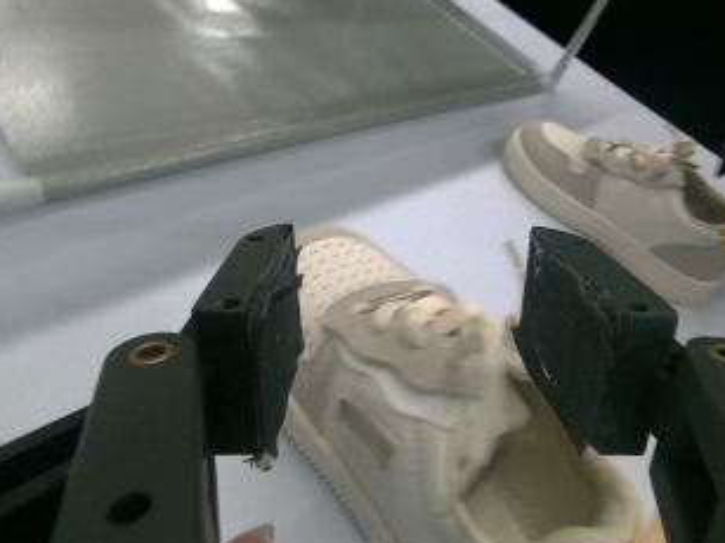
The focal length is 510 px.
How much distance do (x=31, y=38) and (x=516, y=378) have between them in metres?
0.303

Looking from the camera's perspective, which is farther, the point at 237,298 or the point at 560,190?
the point at 560,190

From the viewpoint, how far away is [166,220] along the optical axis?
0.762ft

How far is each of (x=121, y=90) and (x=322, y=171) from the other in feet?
0.373

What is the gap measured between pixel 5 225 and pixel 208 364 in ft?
0.574

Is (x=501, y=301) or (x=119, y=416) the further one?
(x=501, y=301)

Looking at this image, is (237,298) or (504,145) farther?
(504,145)

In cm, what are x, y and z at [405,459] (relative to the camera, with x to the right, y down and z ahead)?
(1.2, 5.2, 14.1)

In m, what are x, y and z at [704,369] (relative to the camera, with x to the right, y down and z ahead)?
(0.046, 0.013, 0.067)

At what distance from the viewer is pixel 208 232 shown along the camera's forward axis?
236 millimetres

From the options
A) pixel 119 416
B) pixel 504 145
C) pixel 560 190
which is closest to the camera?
pixel 119 416

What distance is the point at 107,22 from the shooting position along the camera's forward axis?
0.314m

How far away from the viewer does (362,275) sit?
0.624ft

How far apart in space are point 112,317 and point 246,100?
0.551ft

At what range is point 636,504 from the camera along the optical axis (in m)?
0.130

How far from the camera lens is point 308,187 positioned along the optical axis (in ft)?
0.915

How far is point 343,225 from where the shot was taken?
0.268 meters

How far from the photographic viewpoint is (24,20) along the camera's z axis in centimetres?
28.9

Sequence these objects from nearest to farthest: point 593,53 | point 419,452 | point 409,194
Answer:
point 419,452, point 409,194, point 593,53

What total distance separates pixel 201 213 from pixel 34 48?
140 mm

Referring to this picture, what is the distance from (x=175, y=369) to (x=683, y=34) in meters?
0.781

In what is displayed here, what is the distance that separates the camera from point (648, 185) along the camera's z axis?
30.4cm

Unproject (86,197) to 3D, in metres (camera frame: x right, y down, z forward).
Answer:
(-0.120, -0.032, 0.227)
